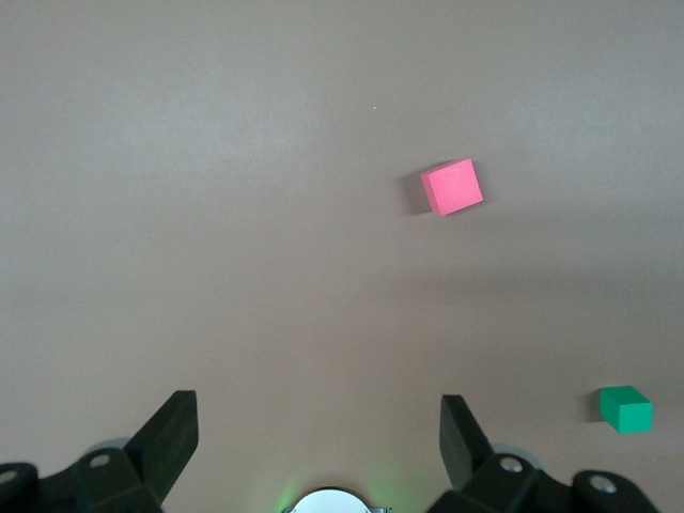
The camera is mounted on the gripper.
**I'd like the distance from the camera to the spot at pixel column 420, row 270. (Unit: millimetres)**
631

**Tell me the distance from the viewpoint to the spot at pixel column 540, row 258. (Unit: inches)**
24.6

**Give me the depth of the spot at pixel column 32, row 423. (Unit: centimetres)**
69.6

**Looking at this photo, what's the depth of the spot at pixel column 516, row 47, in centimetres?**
56.3

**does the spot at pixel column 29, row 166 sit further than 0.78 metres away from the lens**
No

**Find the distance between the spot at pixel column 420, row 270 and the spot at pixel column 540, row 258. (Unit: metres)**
0.182

